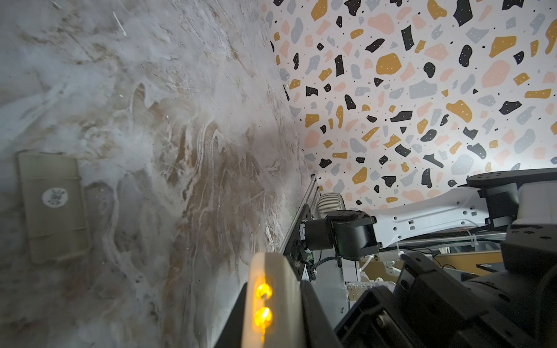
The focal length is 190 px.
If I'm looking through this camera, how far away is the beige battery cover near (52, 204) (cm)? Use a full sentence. The beige battery cover near (52, 204) lies at roughly 11.1 cm from the camera.
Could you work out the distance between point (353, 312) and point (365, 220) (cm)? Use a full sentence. Going straight from point (353, 312) to point (365, 220) covers 26.1 cm.
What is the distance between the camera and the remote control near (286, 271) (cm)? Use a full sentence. The remote control near (286, 271) lies at roughly 7.7 cm from the camera.
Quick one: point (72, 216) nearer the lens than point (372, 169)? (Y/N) Y
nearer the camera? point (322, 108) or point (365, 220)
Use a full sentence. Checking point (322, 108) against point (365, 220), the one with less depth is point (365, 220).
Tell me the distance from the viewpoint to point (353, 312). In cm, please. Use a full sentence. The camera is separated from point (353, 312) by 13.2 cm.
